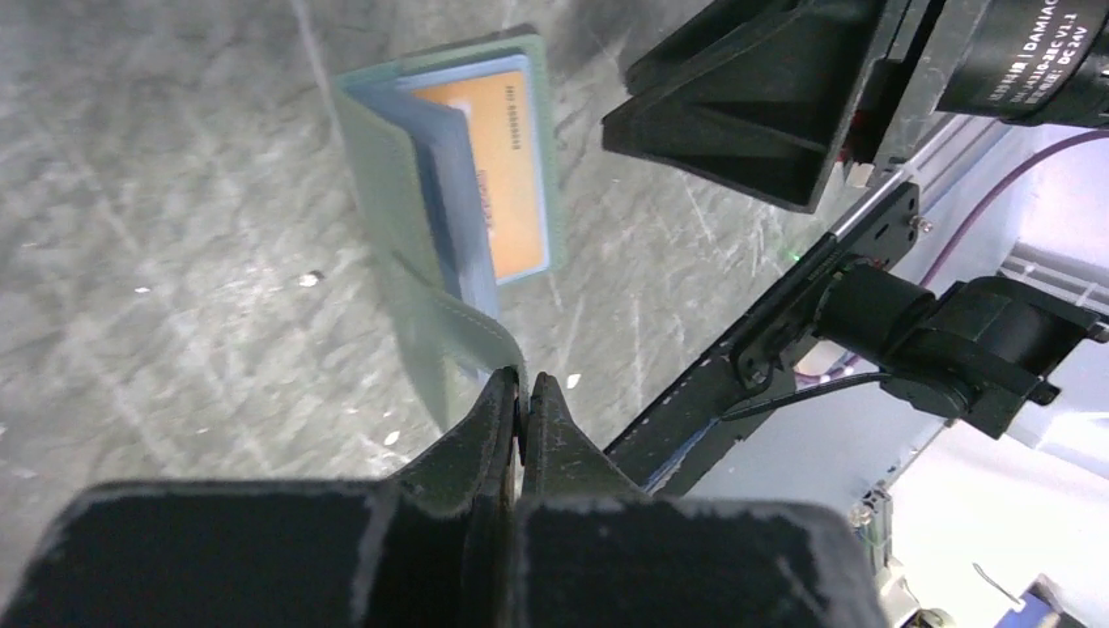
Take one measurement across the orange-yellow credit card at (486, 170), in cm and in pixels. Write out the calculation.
Real size: about 9.1 cm
Endpoints: (468, 78), (508, 279)
Size in the image = sqrt((508 - 468)^2 + (279 - 78)^2) = 205 px
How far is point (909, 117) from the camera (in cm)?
17.2
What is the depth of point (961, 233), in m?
0.50
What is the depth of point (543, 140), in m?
0.25
